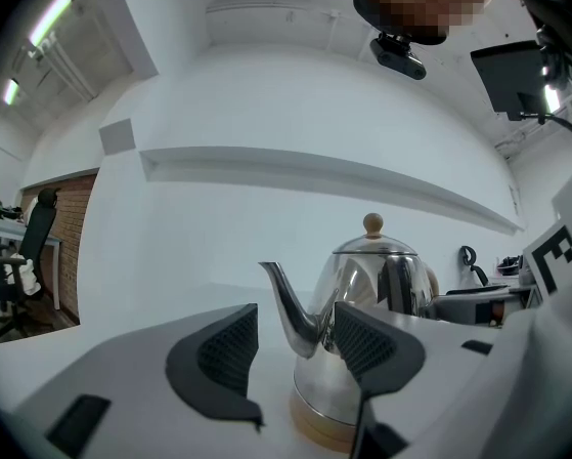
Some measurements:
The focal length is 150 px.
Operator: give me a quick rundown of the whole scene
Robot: A two-jaw gripper with black ridged pads is open in front of a shiny metal kettle with a round wooden knob on its lid. Behind it is a plain white wall with a long recessed ledge, and an office chair sits off to the left near some brick. Some black devices hang into view at the top right.
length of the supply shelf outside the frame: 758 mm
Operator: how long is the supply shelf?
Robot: The supply shelf is 758 mm long.
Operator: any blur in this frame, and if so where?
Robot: Yes, the parts closest to the lens along the bottom and lower right look soft.
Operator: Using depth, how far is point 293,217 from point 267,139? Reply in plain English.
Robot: In the real scene, point 293,217 and point 267,139 are separated by 44.7 centimeters, point to point.
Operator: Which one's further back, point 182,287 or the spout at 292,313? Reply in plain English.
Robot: Seen from the camera, of point 182,287 and the spout at 292,313 the further one is point 182,287.
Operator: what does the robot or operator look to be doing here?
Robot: It looks like the gripper is lining up to grasp the kettle, with its jaws open near the spout.
